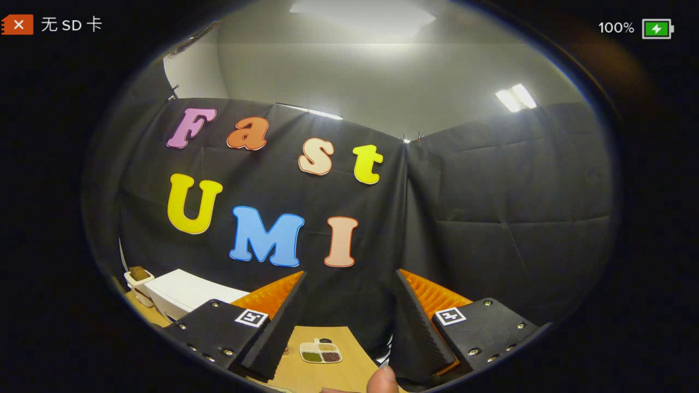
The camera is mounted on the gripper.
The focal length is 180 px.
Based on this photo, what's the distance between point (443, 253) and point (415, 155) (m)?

0.691 m.

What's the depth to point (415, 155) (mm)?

1021 mm.

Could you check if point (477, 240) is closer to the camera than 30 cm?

No.

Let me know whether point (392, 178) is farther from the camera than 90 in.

No.

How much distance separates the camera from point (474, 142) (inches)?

27.8 in.

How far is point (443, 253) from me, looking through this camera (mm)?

654 mm.

